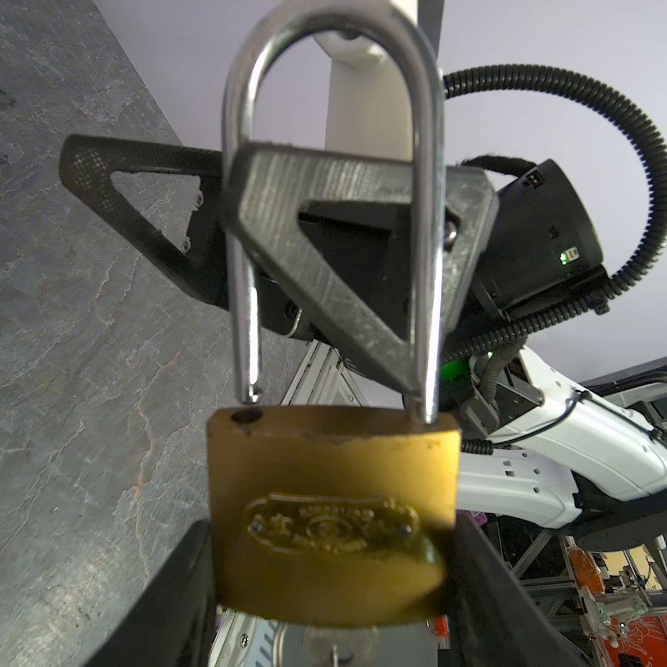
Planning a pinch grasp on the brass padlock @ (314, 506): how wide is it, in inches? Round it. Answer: Roughly 2 inches
